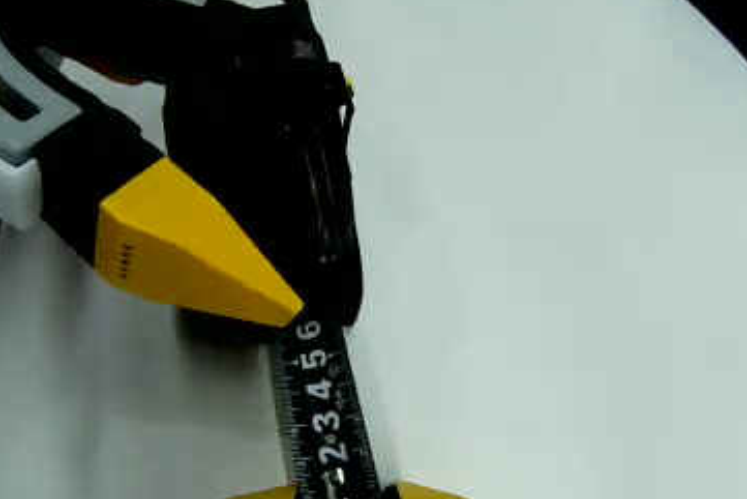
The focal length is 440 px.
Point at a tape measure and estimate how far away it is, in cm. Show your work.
Location: (330, 456)
Opposite edges: (284, 434), (360, 415)
Span in the image = √((360 - 284)² + (434 - 415)²) = 78 px
Real span ≈ 2.1 cm
Distance from the camera = focal length × real span / span in the image = 440 × 2.1 / 78 = 11.8 cm
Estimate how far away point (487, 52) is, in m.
0.21
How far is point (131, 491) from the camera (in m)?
0.13
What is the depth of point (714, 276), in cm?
14.5
